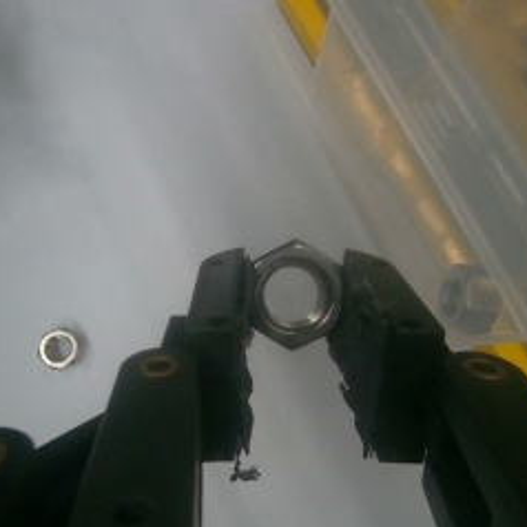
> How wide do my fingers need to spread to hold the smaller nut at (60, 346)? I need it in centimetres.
2.1 centimetres
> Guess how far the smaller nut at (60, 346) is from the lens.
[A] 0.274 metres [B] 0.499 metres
A
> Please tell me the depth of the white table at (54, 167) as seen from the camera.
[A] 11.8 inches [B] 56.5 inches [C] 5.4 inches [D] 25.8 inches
A
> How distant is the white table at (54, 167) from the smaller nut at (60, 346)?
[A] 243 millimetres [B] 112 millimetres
B
